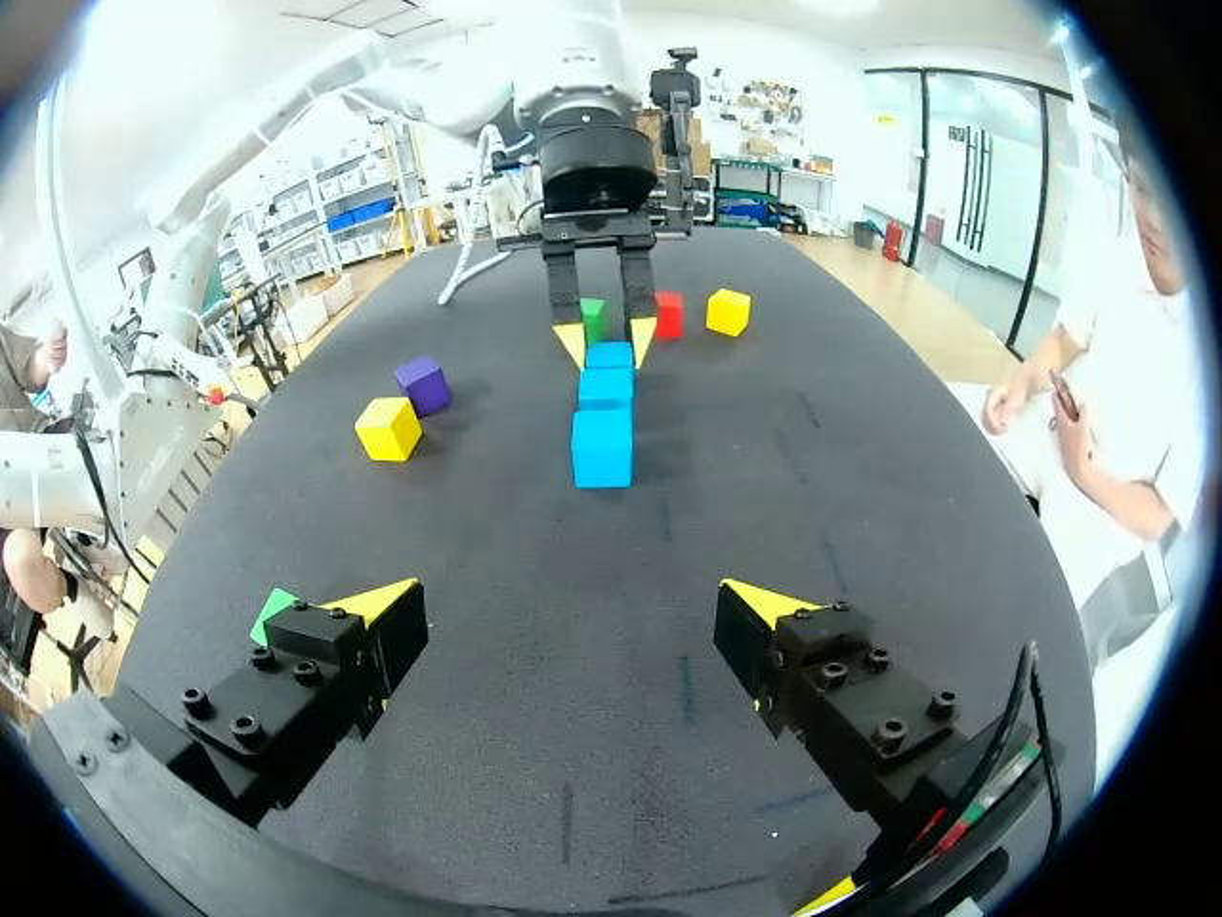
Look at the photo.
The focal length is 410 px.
1. Suppose the fingers open to 0.01 metres. Is the blue cube seen at (x=600, y=430) too wide to slip between them? Yes or no?
yes
2. Using the wrist camera's axes, express the position of the blue cube seen at (x=600, y=430) relative to the yellow cube seen at (x=388, y=428) as left/right, up/down and forward/back distances. (Unit: metres) Use signs: + is left and up and forward.
[-0.127, -0.002, -0.020]
3. If the yellow cube seen at (x=388, y=428) stays put, which way does the red cube seen at (x=669, y=300) go to reach it, right or left?
left
4. If someone dragged the red cube seen at (x=669, y=300) to the blue cube seen at (x=600, y=430), would that drag bring the object closer to the camera or farther from it?
closer
